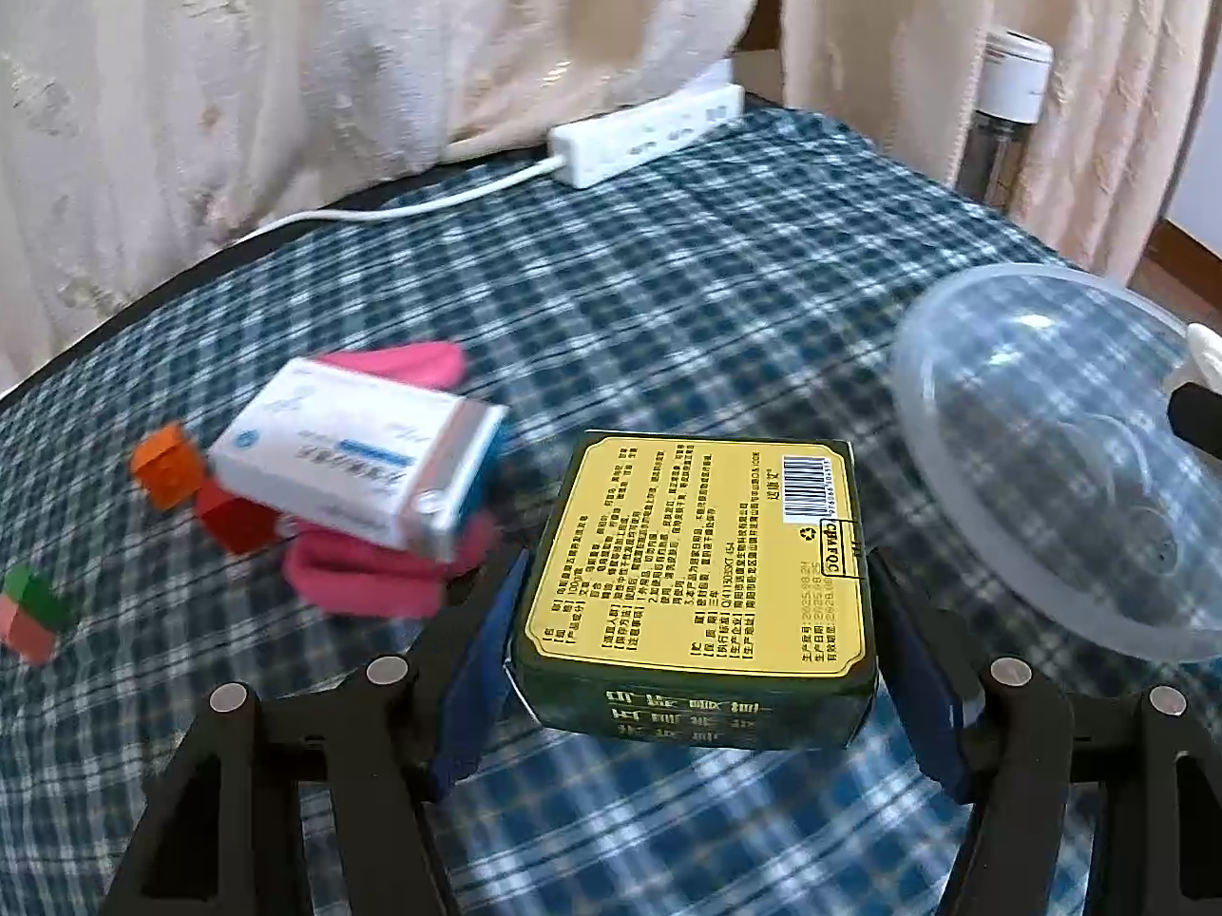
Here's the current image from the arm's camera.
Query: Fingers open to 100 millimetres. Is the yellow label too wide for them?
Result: No
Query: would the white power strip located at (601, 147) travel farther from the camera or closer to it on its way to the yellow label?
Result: Closer
